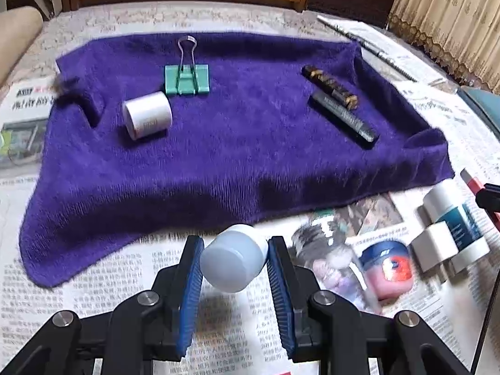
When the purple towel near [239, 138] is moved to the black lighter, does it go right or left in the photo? Right
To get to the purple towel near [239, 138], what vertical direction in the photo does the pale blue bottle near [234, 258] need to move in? Up
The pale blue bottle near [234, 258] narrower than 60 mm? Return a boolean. True
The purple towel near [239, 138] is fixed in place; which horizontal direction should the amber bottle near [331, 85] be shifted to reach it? Left
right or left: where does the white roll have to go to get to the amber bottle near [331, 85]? Right
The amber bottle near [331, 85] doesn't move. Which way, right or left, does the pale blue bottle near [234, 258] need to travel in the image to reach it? Right
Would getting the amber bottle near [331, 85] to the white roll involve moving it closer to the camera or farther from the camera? Closer
